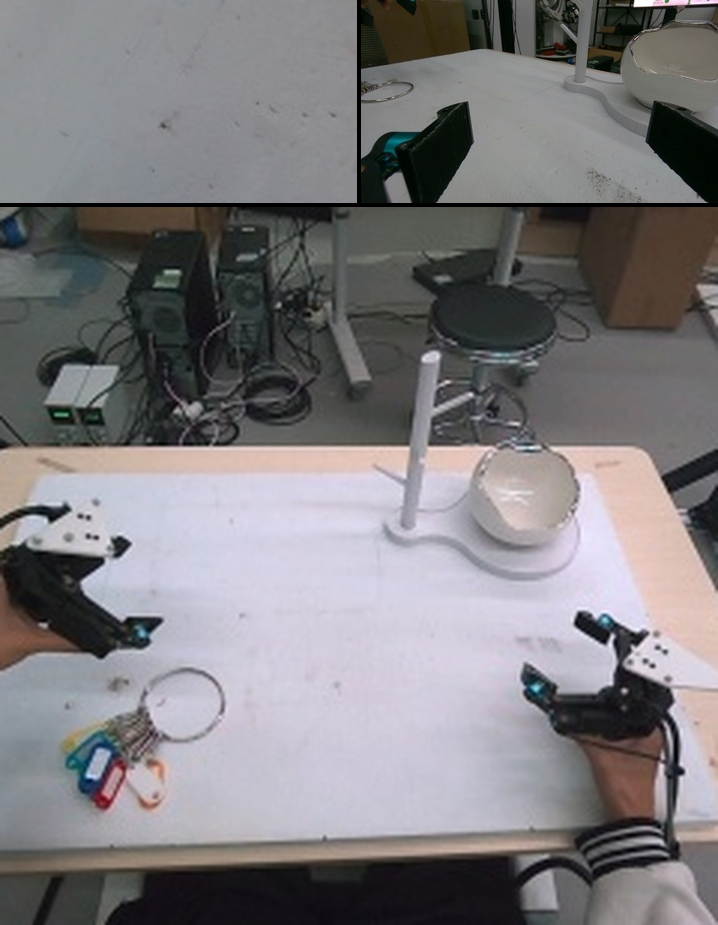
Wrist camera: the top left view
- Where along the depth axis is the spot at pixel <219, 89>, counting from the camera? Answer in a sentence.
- Its depth is about 264 millimeters.
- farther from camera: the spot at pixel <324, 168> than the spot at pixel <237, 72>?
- No
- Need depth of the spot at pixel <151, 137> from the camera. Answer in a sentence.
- I'd say 250 millimeters.
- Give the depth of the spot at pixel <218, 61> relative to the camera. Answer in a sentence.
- It's roughly 275 millimeters from the lens.
